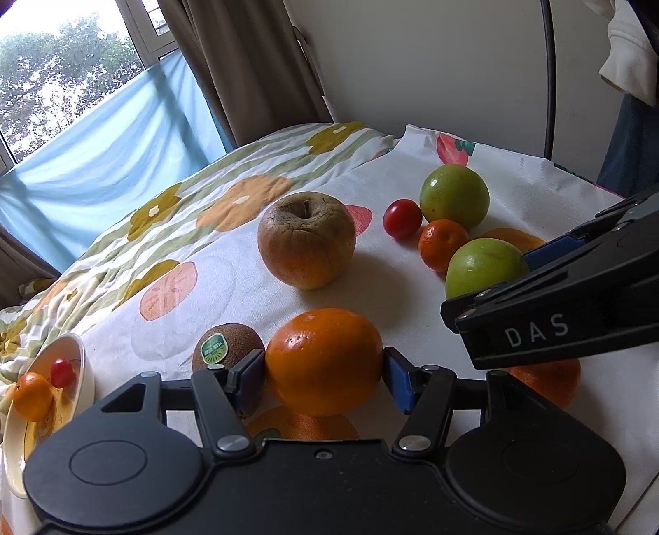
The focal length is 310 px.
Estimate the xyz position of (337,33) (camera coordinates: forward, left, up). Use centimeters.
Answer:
(87.3, -5.2, 95.5)

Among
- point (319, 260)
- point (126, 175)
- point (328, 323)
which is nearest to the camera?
point (328, 323)

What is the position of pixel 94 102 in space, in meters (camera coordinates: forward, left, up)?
(0.963, 1.111, 0.883)

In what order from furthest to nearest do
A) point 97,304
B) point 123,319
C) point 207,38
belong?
point 207,38 → point 97,304 → point 123,319

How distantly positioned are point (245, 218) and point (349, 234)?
58.8 centimetres

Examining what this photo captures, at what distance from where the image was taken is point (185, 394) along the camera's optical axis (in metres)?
0.090

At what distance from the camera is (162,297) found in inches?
11.49

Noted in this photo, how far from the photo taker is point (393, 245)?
23.8 centimetres

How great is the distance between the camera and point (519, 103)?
20.69 inches

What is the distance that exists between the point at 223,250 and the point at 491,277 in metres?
0.265

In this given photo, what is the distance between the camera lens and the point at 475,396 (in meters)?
0.088

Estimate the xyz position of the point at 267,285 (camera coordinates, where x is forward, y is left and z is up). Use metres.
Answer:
(0.252, 0.047, 0.000)

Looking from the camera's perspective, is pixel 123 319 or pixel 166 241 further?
pixel 166 241

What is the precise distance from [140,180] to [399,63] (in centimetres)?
127.7

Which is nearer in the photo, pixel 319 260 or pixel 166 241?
pixel 319 260

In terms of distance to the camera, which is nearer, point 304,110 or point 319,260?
point 319,260

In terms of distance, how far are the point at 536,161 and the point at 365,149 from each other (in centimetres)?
63.4

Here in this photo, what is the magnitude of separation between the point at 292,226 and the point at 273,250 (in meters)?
0.020

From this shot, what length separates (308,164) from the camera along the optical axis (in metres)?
0.855

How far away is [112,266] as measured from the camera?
2.857 ft

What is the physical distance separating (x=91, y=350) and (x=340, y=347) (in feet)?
1.030

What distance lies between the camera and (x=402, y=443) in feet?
0.200

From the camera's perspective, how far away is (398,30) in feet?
2.169
